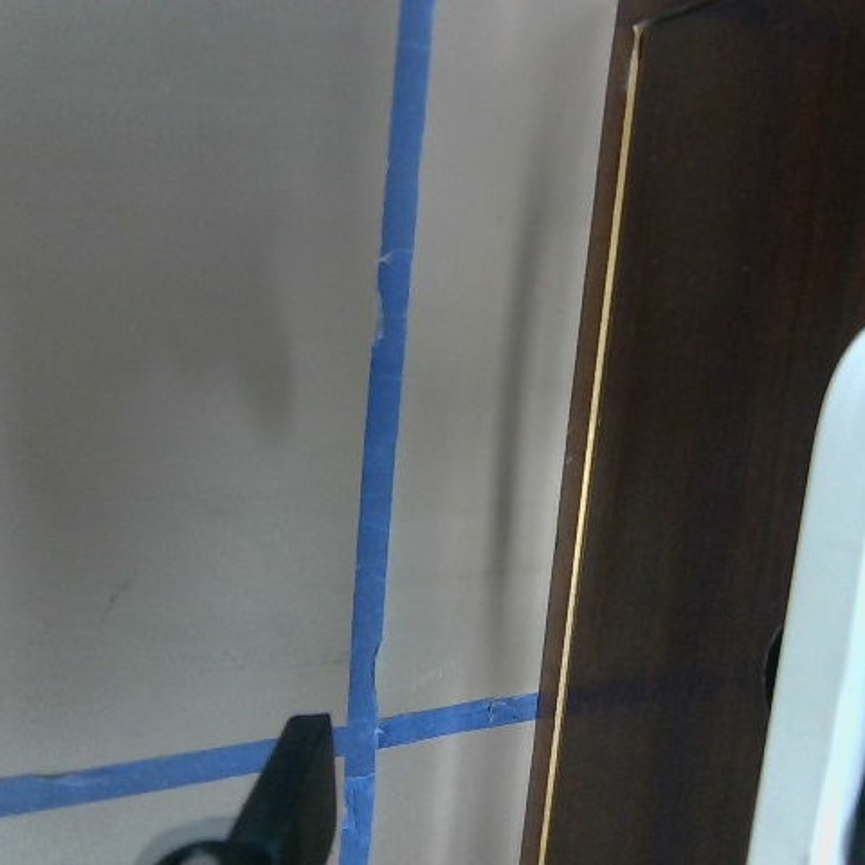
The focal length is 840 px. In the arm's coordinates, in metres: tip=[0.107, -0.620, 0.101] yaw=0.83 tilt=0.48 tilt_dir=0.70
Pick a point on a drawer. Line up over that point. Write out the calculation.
Drawer: pixel (692, 453)
Going straight down, the gripper lands at: (382, 574)
Error right in the image: about 0.068 m
Error up in the image: about 0.041 m
Image right, in the arm's axes = (cos(yaw), sin(yaw)) = (cos(0.83), sin(0.83)) = (0.675, 0.738)
Image up, in the arm's axes = (-sin(yaw), cos(yaw)) = (-0.738, 0.675)
Move = error right * image right + error up * image up = 0.068 * (0.675, 0.738) + 0.041 * (-0.738, 0.675) = (0.016, 0.078) m
New position = tip + move = (0.107, -0.620) + (0.016, 0.078) = (0.123, -0.542) m
Distance to move = sqrt(0.016^2 + 0.078^2) = 0.080 m
Lined up before moving (within 0.02 m)? 0.080 >= 0.02, so no
